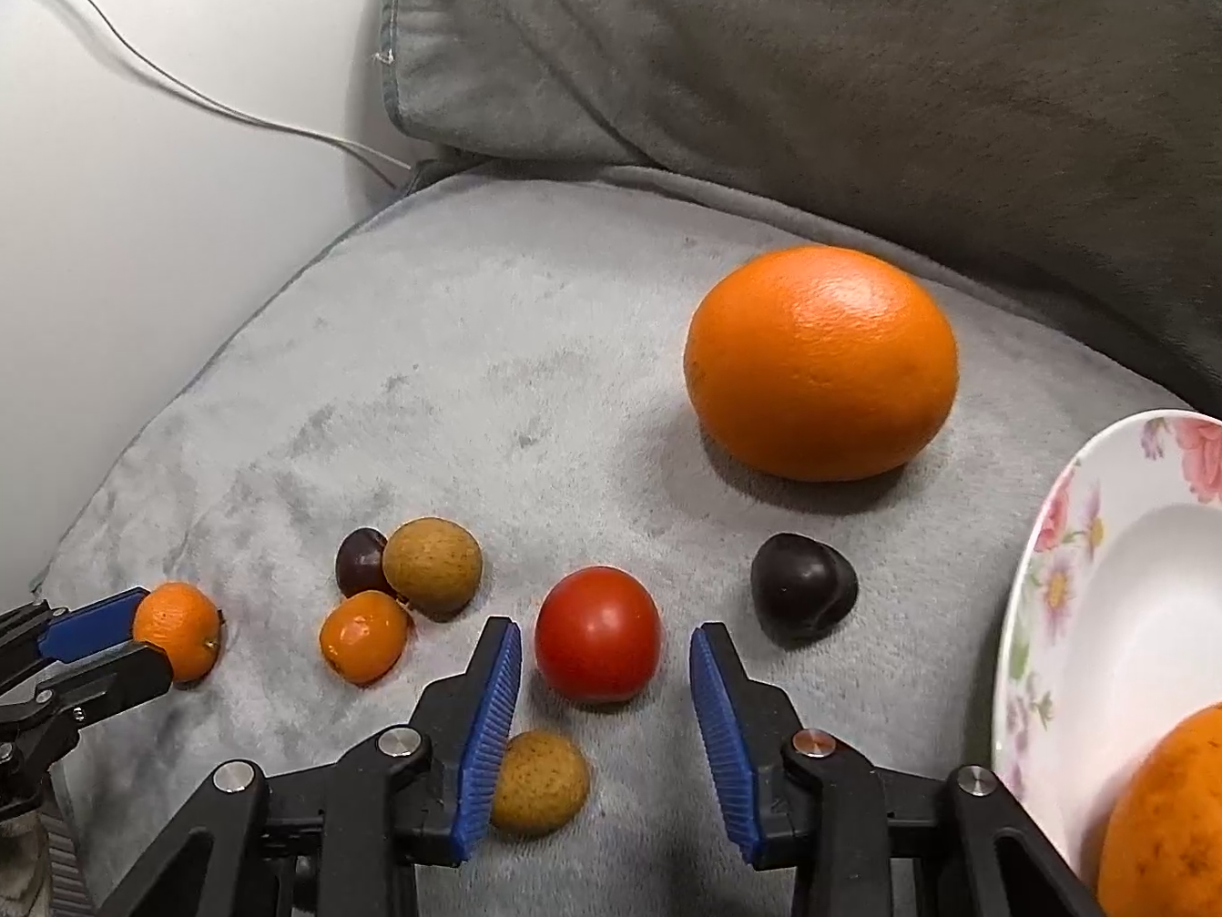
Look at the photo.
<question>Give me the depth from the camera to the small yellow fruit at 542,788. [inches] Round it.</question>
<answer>4 inches</answer>
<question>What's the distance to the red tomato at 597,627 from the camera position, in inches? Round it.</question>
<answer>5 inches</answer>
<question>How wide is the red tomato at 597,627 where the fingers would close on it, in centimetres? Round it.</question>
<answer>3 centimetres</answer>
